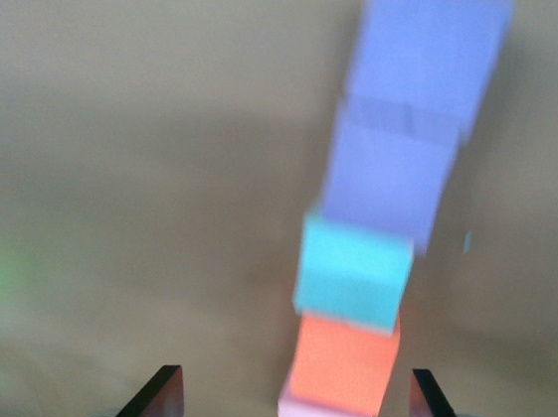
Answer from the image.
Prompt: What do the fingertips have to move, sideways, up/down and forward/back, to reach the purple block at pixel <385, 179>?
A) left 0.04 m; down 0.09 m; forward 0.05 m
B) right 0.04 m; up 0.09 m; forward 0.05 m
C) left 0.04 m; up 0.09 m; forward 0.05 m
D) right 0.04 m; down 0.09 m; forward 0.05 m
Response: B

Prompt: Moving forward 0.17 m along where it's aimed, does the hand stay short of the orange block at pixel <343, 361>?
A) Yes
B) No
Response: B

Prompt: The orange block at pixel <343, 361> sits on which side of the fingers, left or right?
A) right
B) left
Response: A

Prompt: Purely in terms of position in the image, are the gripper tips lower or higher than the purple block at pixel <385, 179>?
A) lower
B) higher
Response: A

